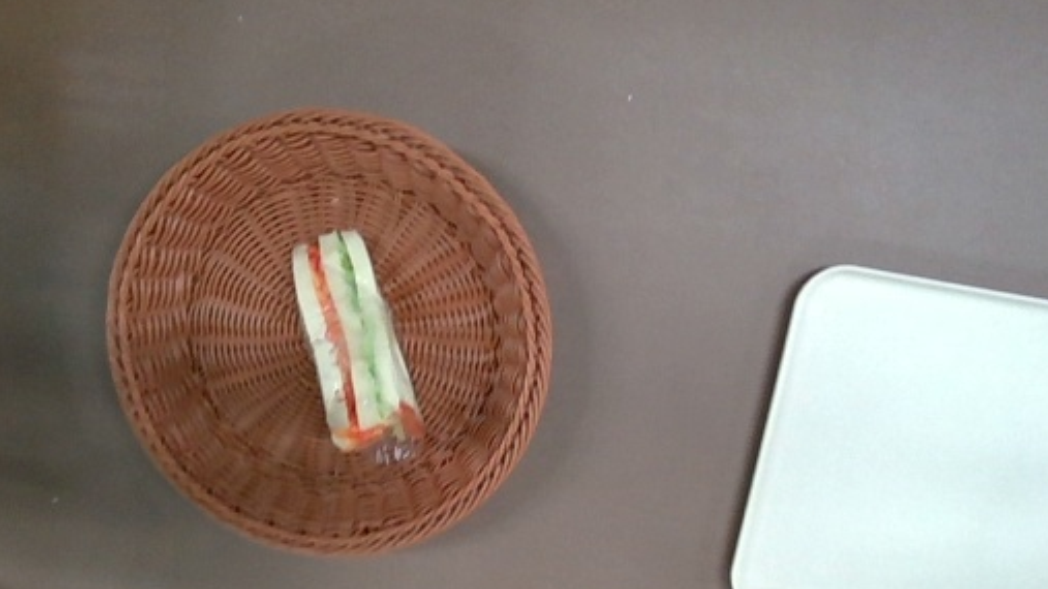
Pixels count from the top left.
Q1. width of the sandwich?
A1. roughly 49 millimetres

Q2. Width of the round brown wicker basket please.
A2. roughly 292 millimetres

Q3. Estimate how far the round brown wicker basket located at (472,236) lies from the cream tray located at (978,466) in the physical scene.
A3. roughly 403 millimetres

Q4. Estimate how far from the lens the cream tray is.
A4. roughly 583 millimetres

